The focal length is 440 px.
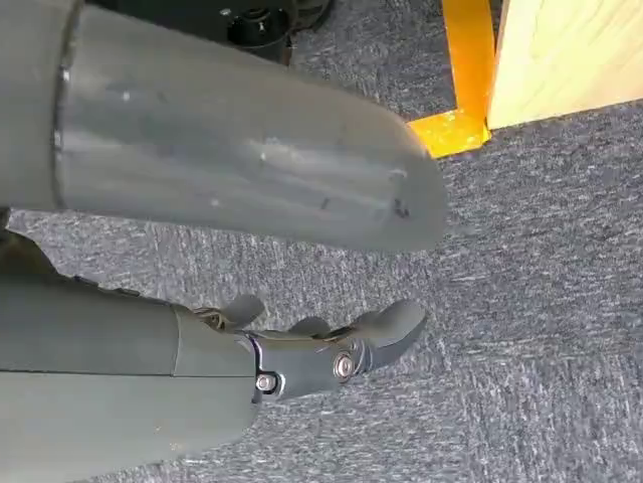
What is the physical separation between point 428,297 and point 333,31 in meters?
0.42

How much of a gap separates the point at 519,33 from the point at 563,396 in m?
0.48

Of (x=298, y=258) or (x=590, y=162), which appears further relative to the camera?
(x=298, y=258)

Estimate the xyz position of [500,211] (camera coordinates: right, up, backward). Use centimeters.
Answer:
(24.3, 4.0, -59.9)

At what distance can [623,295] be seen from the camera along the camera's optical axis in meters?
0.56

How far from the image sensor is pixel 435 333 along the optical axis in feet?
2.07

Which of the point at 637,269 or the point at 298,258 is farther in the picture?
the point at 298,258

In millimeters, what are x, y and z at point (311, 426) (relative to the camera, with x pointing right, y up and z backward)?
(-16, -297, -696)

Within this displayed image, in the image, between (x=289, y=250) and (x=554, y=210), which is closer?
(x=554, y=210)

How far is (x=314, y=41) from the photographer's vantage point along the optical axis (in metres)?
0.68

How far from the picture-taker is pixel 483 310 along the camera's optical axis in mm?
609

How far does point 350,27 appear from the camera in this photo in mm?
657

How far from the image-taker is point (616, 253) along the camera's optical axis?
1.828 ft

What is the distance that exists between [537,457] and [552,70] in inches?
19.47

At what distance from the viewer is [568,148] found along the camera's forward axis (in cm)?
57.1

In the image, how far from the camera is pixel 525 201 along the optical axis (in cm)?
58.8

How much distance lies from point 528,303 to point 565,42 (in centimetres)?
35.8

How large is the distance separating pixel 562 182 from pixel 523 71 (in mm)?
238

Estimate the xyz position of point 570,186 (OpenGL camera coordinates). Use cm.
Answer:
(32.2, 7.1, -57.1)

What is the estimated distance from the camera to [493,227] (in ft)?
1.98

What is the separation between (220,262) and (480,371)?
443mm
